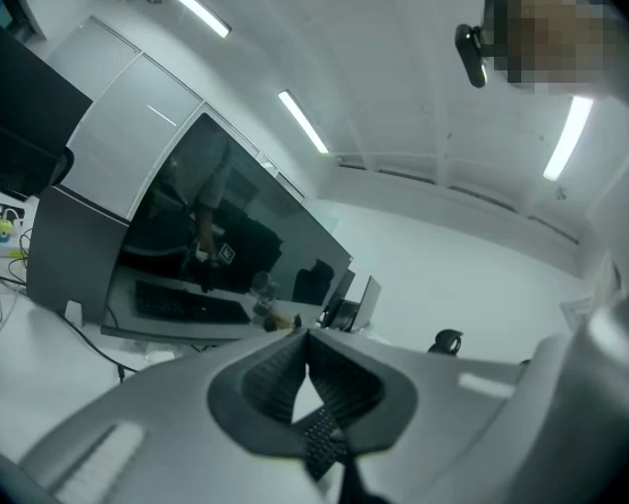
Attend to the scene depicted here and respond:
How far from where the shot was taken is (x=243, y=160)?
0.782ft

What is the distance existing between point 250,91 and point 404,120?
256.4 centimetres

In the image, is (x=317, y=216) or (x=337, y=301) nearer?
(x=337, y=301)

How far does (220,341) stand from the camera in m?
0.333

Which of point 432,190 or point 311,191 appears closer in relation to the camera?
point 432,190

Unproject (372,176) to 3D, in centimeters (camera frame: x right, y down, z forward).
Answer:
(131.8, -167.3, 352.6)

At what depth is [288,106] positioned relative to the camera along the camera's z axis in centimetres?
195.9

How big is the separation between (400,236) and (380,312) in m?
1.327

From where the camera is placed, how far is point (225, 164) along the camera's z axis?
0.220 metres

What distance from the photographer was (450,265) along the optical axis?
2316 mm

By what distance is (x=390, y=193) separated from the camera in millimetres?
3198

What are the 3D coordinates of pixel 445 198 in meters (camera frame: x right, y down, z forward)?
(2.435, -0.970, 2.669)

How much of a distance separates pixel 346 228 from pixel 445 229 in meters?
1.781

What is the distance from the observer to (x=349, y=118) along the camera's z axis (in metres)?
2.473

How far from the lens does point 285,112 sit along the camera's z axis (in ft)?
8.872

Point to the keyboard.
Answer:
(326, 445)

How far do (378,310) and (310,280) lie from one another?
8.041 feet
